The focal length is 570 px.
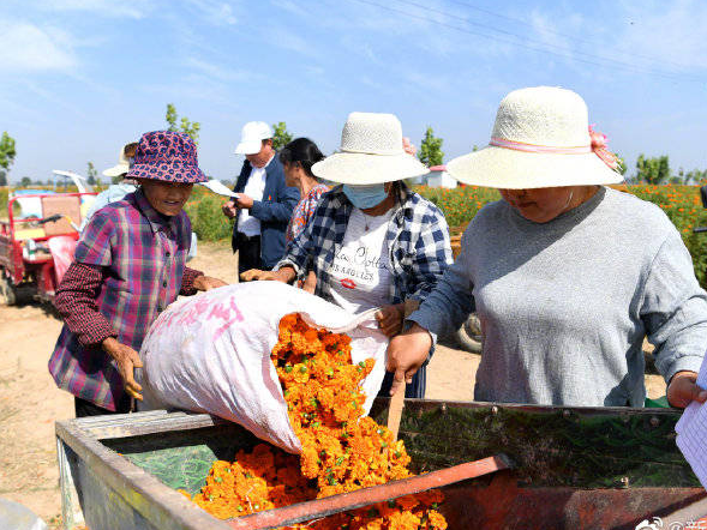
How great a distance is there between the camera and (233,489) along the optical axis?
191 centimetres

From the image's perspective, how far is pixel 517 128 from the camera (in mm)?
1672

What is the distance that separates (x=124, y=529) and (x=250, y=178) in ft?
12.9

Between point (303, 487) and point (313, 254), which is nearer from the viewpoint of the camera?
point (303, 487)

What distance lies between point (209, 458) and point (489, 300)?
1.13 metres

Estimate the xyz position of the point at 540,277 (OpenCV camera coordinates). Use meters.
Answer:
(0.55, 0.04, 1.67)

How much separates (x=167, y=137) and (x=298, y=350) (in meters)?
1.01

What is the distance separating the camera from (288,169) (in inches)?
162

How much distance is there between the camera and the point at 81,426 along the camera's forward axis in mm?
1718

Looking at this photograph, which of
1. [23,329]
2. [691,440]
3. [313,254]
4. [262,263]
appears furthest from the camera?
[23,329]

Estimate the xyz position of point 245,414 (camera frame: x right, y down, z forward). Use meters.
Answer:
(-0.35, 0.48, 1.84)

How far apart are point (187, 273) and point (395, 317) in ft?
3.69

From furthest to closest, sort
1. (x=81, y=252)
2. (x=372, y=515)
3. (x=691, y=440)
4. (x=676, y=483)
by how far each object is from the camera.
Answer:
1. (x=81, y=252)
2. (x=372, y=515)
3. (x=676, y=483)
4. (x=691, y=440)

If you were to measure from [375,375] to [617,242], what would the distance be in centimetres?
95

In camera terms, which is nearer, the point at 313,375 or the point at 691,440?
the point at 691,440

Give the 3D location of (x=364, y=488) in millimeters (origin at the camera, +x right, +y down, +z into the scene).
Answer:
(33, 666, 1689)

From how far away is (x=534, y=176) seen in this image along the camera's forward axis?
1.57 metres

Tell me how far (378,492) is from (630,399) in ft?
2.68

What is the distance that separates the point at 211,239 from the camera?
1653 cm

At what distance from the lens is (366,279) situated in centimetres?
240

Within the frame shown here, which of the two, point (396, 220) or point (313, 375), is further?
point (396, 220)

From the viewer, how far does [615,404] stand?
1.70 metres

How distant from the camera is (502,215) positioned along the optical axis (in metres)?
1.86
